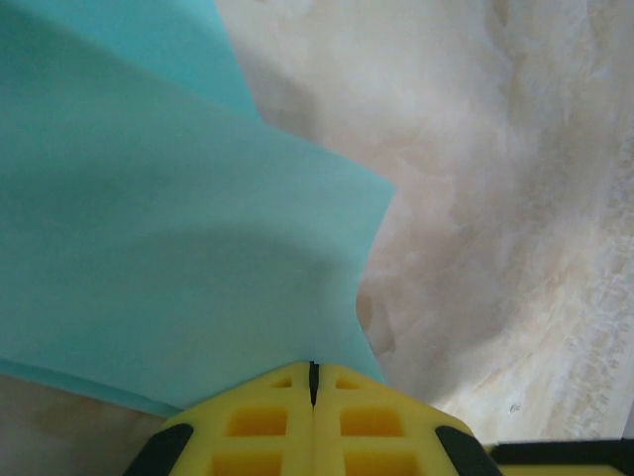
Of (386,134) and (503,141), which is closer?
(386,134)

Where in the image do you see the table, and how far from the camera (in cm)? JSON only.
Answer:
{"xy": [514, 198], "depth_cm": 14.7}

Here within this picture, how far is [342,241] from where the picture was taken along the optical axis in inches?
3.68

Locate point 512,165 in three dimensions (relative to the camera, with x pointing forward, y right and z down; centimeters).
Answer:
(14.0, 7.3, -2.8)

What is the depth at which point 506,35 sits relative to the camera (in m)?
0.12

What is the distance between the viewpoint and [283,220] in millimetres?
81

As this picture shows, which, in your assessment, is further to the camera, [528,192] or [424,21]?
[528,192]

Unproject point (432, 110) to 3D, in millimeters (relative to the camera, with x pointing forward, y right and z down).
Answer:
(103, 32, -35)

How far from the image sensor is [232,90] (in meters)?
0.07

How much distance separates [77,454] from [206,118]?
6.1cm

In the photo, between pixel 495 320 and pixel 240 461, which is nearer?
pixel 240 461

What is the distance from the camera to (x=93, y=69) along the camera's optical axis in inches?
2.13

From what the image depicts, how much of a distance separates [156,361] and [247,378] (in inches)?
0.85

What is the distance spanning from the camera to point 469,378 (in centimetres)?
15.8

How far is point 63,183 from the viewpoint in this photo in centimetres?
5.5

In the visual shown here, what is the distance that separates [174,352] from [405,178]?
0.07m

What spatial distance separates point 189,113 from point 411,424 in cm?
6.3

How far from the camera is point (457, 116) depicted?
11.1 cm
